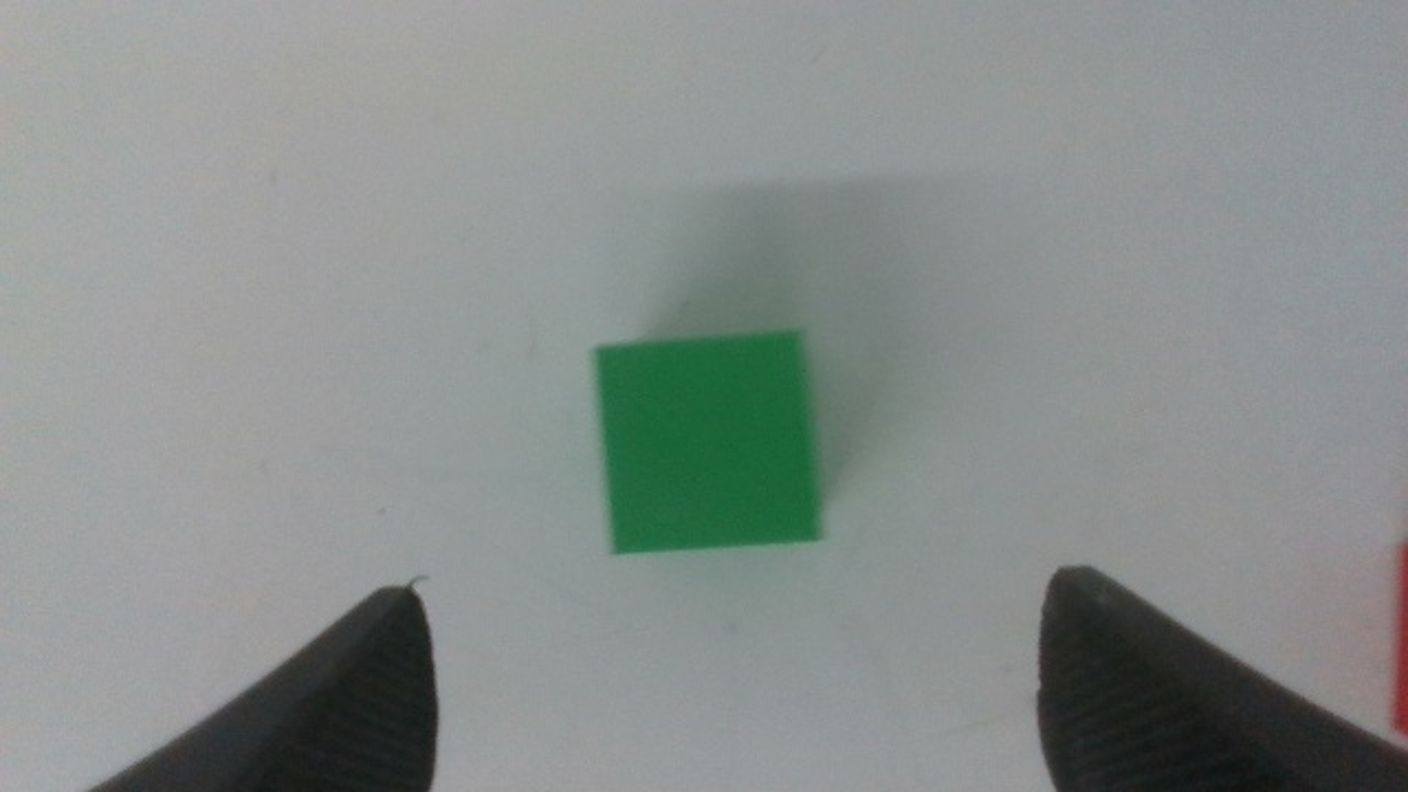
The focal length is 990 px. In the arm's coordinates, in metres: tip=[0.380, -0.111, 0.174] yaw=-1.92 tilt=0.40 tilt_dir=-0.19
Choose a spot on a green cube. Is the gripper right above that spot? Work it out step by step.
Green cube: at (709, 436)
Going straight down, the gripper lands at: (762, 530)
Offset right in the picture ≈ -0.010 m
Offset up in the picture ≈ 0.022 m
Picture right, in the arm's axes = (cos(yaw), sin(yaw)) = (cos(-1.92), sin(-1.92)) = (-0.342, -0.940)
Picture up, in the arm's axes = (-sin(yaw), cos(yaw)) = (0.940, -0.342)
Move = offset right × picture right + offset up × picture up = -0.010 × (-0.342, -0.940) + 0.022 × (0.940, -0.342) = (0.024, 0.002) m
Goal = tip + move = (0.380, -0.111) + (0.024, 0.002) = (0.404, -0.109) m
Distance to move = √(0.024² + 0.002²) = 0.024 m
Lined up (within 0.02 m)? 0.024 ≥ 0.02, so no
